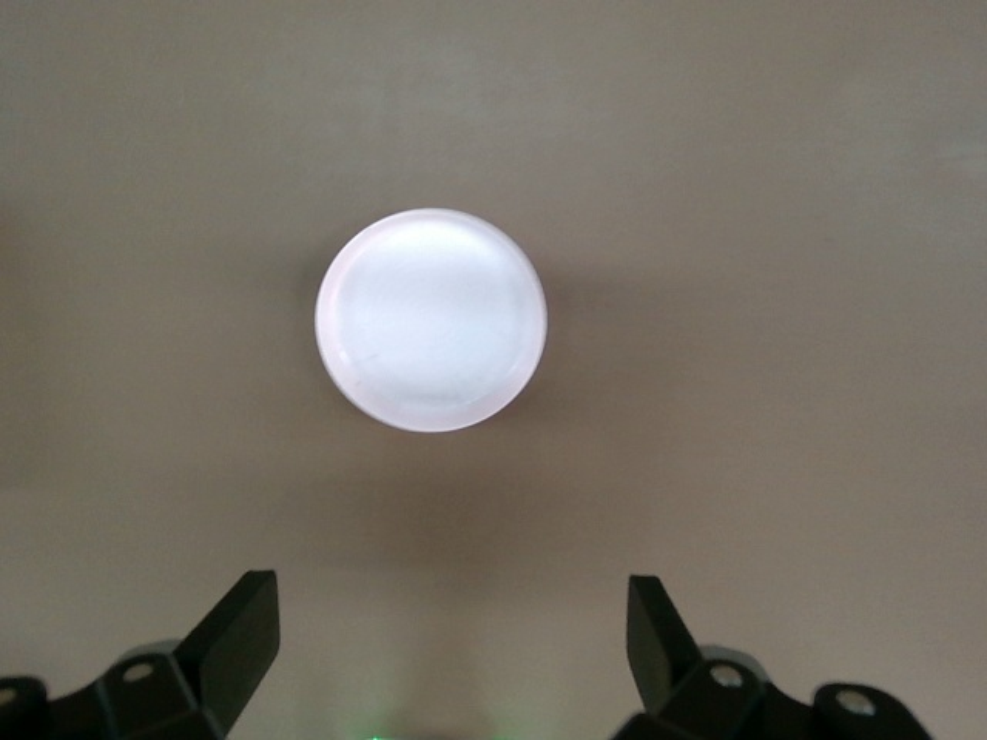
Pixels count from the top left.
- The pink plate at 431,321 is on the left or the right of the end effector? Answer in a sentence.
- The lateral correction needed for the pink plate at 431,321 is to the left.
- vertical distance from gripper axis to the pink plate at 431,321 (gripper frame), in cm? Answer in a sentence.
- The gripper's vertical error to the pink plate at 431,321, expressed in its own frame, is 6.3 cm up.
